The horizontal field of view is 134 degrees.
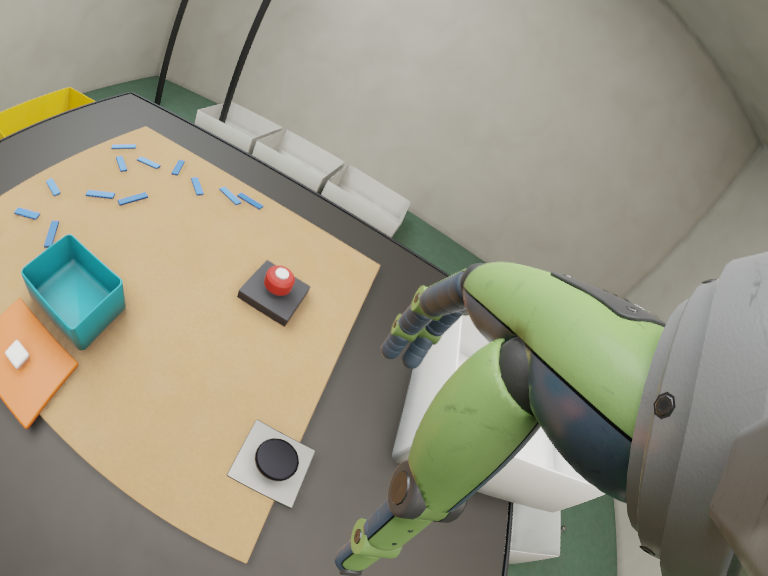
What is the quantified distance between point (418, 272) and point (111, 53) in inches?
128.03

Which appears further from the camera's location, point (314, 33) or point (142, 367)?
point (314, 33)

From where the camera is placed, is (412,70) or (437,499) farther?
(412,70)

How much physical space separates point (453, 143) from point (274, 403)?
2.35 meters

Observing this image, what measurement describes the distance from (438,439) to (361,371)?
44.5 cm

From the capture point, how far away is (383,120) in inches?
90.15

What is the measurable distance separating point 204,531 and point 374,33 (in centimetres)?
268.3

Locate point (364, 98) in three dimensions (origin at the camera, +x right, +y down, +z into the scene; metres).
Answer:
(-0.149, -1.448, 2.213)

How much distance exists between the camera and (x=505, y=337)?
0.09 metres

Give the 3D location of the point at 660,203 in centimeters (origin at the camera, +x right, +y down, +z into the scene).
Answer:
(234.0, -71.5, 201.1)

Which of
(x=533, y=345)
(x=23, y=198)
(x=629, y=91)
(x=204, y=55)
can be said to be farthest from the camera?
(x=204, y=55)

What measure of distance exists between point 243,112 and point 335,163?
0.91 metres

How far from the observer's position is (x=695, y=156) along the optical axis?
1668 mm

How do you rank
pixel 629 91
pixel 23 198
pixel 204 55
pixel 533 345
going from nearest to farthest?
pixel 533 345 < pixel 23 198 < pixel 629 91 < pixel 204 55

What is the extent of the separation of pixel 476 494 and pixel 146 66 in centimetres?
390.6

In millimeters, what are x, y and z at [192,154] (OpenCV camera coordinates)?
(-453, -316, 638)

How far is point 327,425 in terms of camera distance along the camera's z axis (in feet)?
1.38

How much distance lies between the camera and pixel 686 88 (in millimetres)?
1402

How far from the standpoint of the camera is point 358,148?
2.47 meters

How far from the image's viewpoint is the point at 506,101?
6.503 ft

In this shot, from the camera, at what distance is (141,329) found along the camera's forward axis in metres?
0.35

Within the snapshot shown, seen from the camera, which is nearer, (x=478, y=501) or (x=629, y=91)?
(x=478, y=501)

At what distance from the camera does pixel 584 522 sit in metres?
1.34
